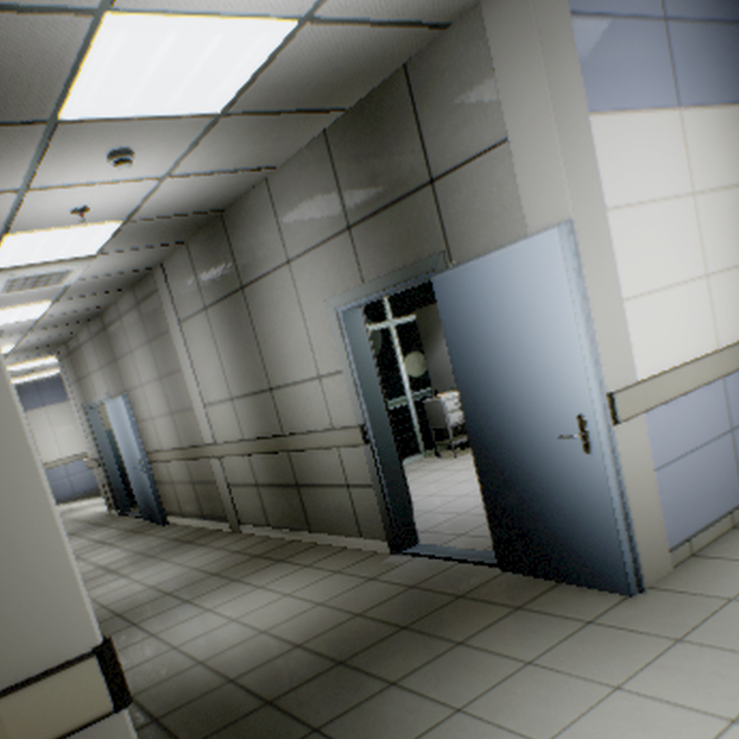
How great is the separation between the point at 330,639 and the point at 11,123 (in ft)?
11.2

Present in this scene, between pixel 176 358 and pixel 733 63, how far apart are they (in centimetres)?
611

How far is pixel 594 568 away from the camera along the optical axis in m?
3.91

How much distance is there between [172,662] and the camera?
440 cm

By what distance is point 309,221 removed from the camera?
18.7 ft

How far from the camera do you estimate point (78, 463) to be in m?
18.5

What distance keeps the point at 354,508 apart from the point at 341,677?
2.53m

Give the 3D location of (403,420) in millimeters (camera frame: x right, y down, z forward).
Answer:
(485, 819, 10110)

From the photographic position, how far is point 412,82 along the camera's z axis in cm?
456

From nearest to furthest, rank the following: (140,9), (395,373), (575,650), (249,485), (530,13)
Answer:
1. (140,9)
2. (575,650)
3. (530,13)
4. (249,485)
5. (395,373)

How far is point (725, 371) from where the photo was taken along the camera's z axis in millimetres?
4533

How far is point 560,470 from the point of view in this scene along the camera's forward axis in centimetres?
399

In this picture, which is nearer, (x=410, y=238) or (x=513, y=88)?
(x=513, y=88)

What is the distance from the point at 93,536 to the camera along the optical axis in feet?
35.3

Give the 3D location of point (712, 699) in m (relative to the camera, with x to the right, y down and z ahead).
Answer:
(1.39, 1.34, 2.67)

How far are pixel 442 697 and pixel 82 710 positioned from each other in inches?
80.4

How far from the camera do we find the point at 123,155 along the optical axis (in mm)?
4463

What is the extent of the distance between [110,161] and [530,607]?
3.76 m

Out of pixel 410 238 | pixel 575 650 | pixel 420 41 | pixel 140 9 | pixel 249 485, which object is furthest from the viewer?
pixel 249 485

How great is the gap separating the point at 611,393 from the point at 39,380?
17316mm

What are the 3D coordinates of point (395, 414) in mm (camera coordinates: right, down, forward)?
(356, 720, 10033)

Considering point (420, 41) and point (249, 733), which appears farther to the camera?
point (420, 41)

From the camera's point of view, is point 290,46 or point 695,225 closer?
point 290,46
